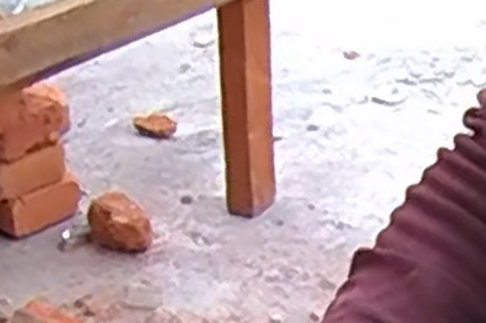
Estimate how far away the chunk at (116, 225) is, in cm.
110.6
